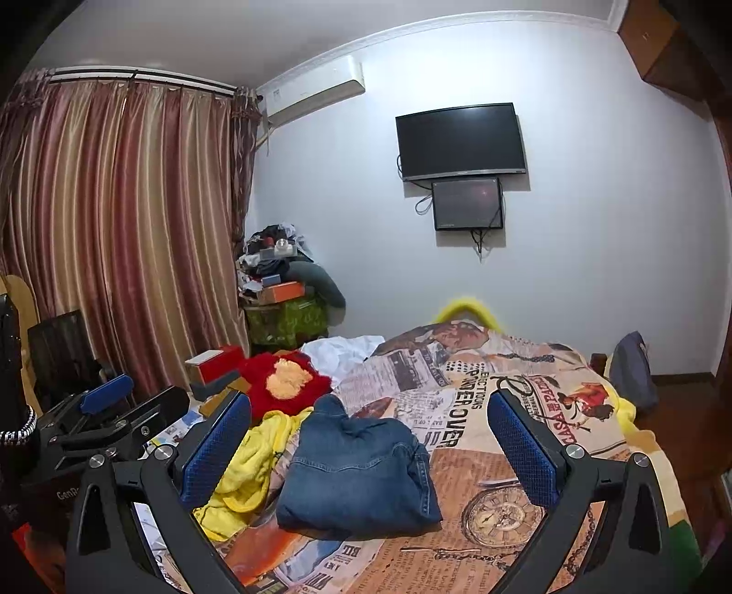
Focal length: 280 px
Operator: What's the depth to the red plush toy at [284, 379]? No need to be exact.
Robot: 80 centimetres
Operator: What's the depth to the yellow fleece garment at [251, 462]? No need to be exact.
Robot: 45 centimetres
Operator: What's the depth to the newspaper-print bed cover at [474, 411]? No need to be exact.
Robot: 56 centimetres
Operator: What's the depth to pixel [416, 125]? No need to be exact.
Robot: 143 centimetres
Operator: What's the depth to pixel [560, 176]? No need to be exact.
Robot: 119 centimetres
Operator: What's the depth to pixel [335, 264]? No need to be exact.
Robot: 202 centimetres
